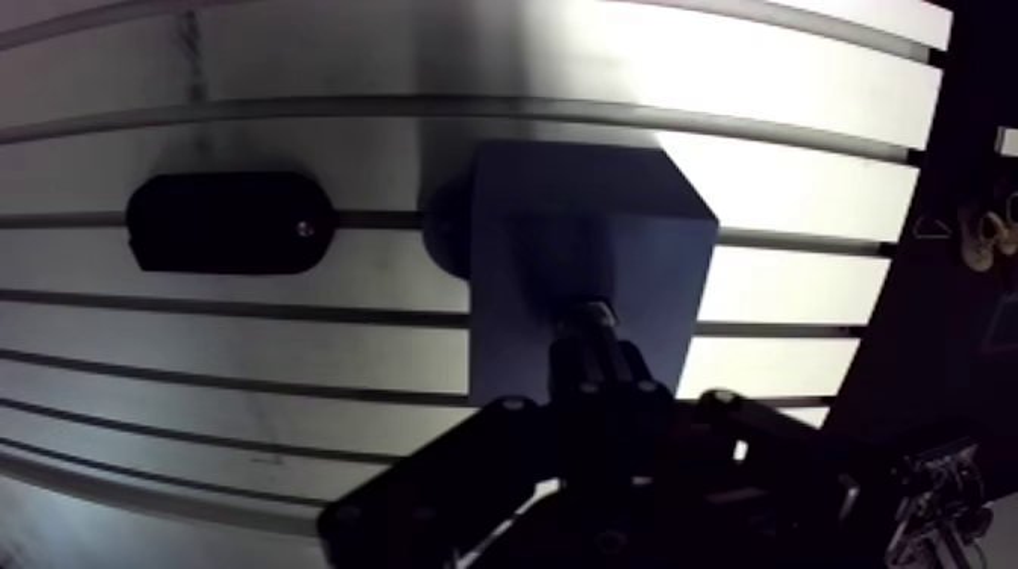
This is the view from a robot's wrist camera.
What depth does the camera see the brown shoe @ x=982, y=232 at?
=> 1.133 metres
